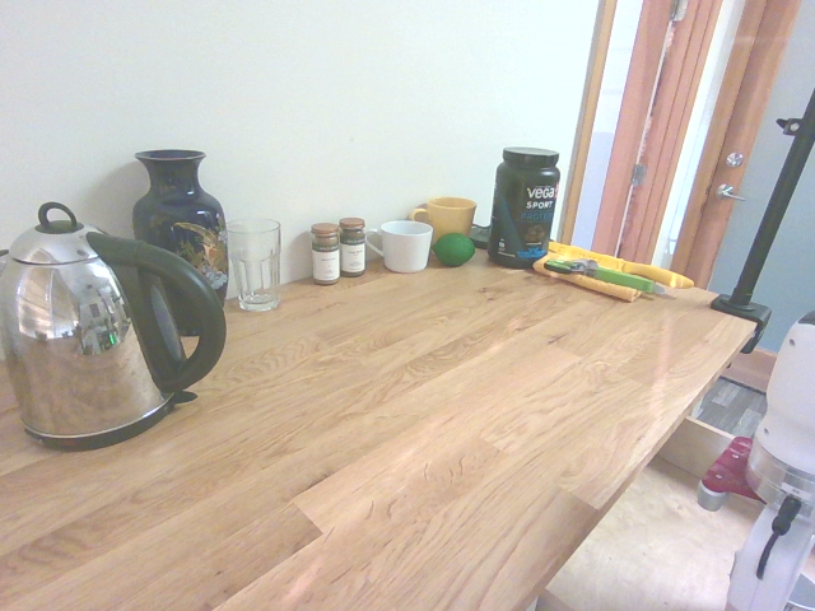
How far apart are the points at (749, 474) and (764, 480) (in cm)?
2.2
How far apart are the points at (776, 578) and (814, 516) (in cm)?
6.3
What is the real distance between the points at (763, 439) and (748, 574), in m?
0.112
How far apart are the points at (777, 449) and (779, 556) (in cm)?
8.4
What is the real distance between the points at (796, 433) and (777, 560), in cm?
10.2
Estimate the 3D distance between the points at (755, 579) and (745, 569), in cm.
0.9
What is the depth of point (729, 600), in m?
0.422
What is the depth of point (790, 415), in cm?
40.4
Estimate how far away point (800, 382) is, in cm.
39.3
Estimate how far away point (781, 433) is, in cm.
41.8
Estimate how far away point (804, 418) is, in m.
0.394
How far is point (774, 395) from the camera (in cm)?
41.8
